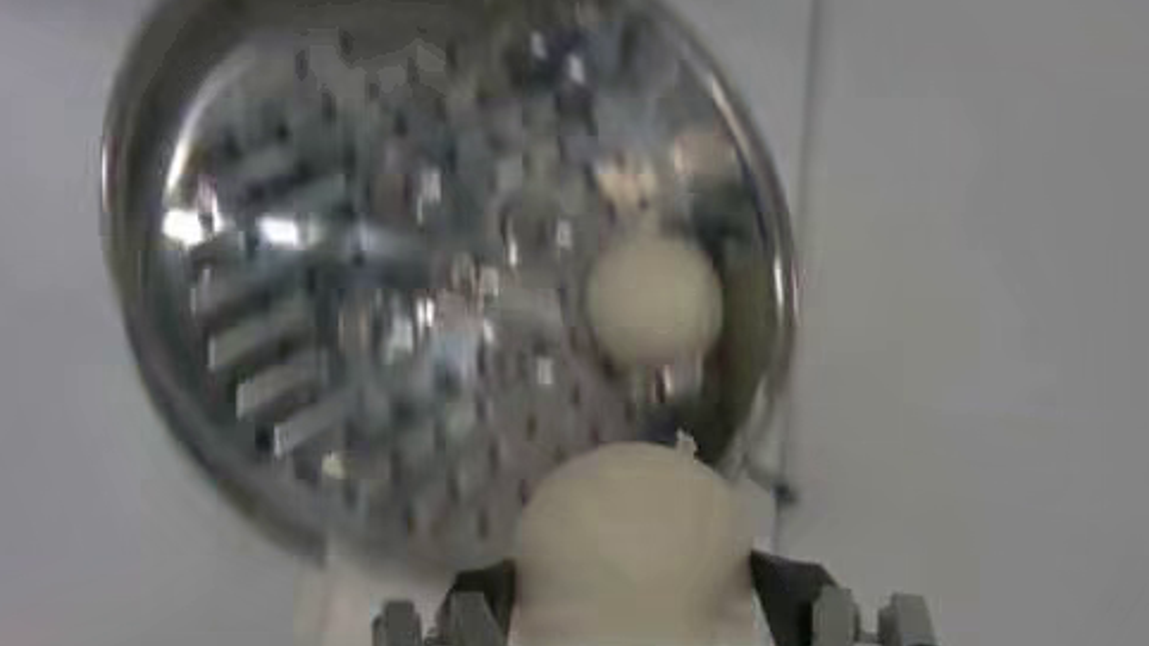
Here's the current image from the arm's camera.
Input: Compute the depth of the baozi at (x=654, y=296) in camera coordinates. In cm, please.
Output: About 40.1 centimetres from the camera.
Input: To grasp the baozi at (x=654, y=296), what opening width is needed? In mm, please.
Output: 69 millimetres or so.
